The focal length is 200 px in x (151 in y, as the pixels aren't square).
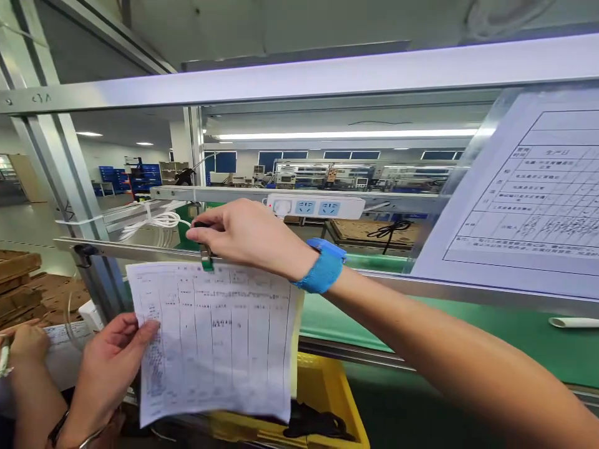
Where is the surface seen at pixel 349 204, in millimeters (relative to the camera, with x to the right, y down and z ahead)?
(80, -47, 388)

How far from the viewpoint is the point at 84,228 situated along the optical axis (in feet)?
0.678

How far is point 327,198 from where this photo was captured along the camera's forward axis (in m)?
0.391

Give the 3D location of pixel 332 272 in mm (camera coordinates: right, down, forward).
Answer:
(20, 44, 149)

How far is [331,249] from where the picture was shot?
173 mm

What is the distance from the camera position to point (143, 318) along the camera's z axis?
0.685 feet

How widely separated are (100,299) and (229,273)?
0.289 meters

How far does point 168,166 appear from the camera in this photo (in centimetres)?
380.1

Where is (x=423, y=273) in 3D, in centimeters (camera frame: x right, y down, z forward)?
(11.5, 6.5, 24.0)

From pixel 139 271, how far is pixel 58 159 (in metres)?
0.207

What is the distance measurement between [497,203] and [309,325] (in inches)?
12.19

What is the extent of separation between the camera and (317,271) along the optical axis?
147 mm

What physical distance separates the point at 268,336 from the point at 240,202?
0.808 ft

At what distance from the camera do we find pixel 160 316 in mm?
220

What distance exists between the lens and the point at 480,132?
7.41 inches

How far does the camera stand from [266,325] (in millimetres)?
256
